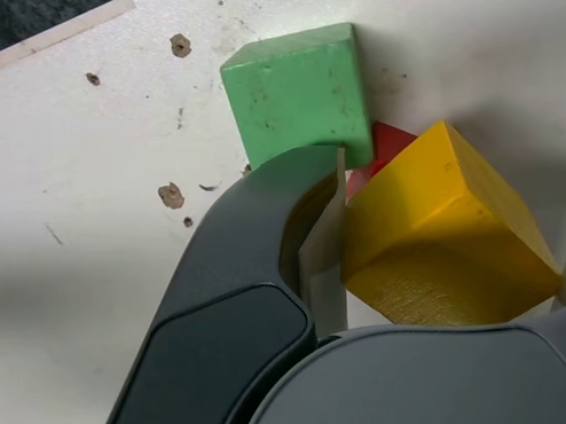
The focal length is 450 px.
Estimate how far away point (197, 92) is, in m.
0.178
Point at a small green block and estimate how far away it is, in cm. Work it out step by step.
Position in the image: (296, 92)
Edges: (233, 116), (363, 92)
Size in pixels = sqrt((363 - 233)**2 + (116 - 92)**2) = 132 px
Real size ~ 4.2 cm
Distance = focal length * real size / size in pixels = 450 * 4.2 / 132 = 14.3 cm
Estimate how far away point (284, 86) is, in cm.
13.8
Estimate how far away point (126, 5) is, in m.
0.162
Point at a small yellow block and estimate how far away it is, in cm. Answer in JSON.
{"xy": [448, 232], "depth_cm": 10.3}
